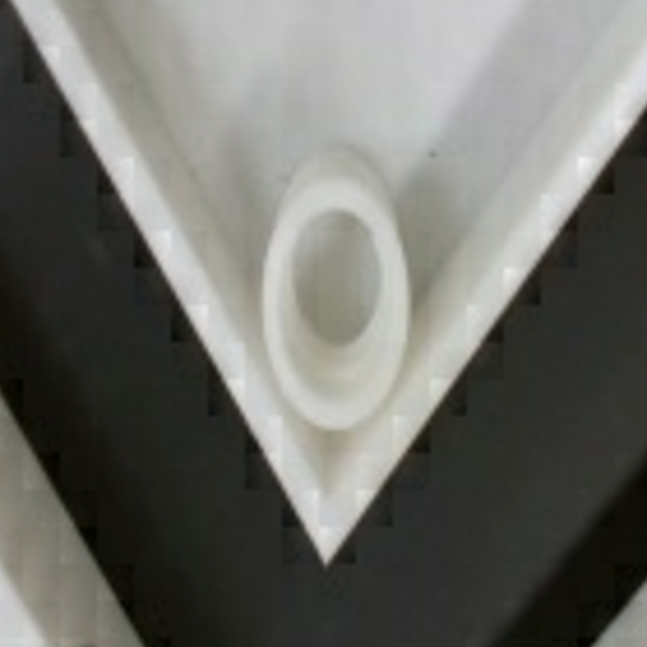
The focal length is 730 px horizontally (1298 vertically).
Please tell me the depth of the spot at pixel (376,20) as seen from the camera.
It's roughly 17.5 centimetres from the lens.

Tell me the distance from the camera to the round socket near (335,288).
18.6 centimetres.

Report the point-to-point distance between the round socket near (335,288) and the spot at pixel (330,427).
Somewhere around 2.3 centimetres.

What's the 3D distance the spot at pixel (376,20) to the spot at pixel (584,506)?
Roughly 9.3 centimetres in a straight line.

Could you tell me how far apart the spot at pixel (145,316) and the spot at pixel (288,335) really are?
That's roughly 4.4 centimetres.

Give me the direct distance from the spot at pixel (238,103) to the spot at pixel (348,80).
I'd say 2.7 centimetres.

